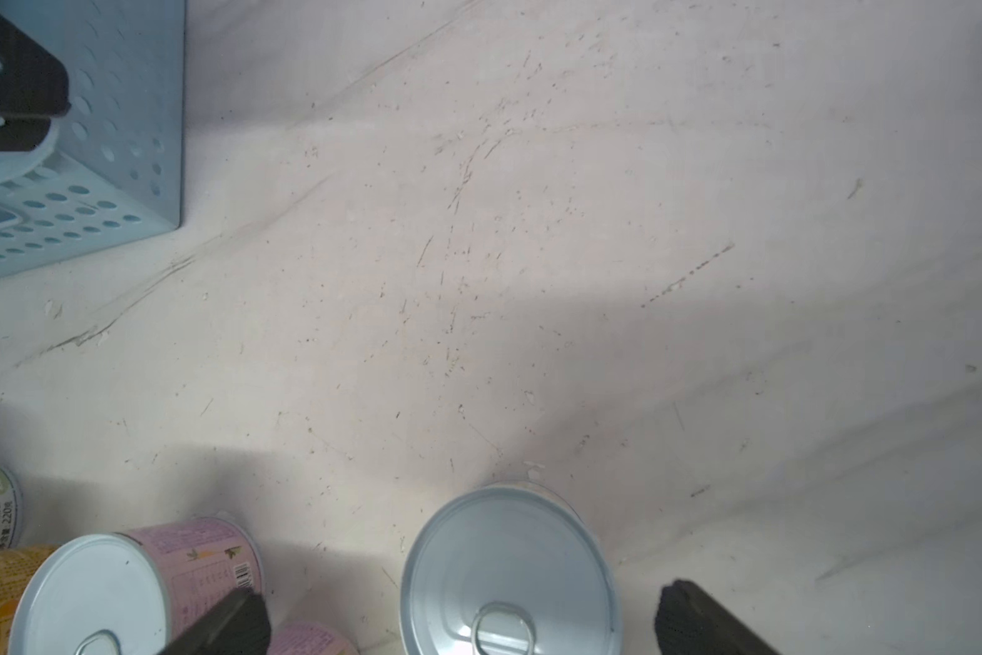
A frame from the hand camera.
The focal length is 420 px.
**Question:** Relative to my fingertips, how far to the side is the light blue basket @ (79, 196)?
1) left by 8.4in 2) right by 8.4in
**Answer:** 1

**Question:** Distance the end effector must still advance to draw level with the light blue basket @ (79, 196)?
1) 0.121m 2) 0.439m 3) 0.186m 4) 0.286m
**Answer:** 3

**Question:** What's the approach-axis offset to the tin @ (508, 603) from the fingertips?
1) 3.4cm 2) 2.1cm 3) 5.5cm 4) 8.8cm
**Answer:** 1

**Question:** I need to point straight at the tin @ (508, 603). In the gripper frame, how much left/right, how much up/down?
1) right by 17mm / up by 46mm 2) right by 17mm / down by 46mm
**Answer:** 2

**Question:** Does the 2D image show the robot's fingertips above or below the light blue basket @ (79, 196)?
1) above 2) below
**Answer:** 2

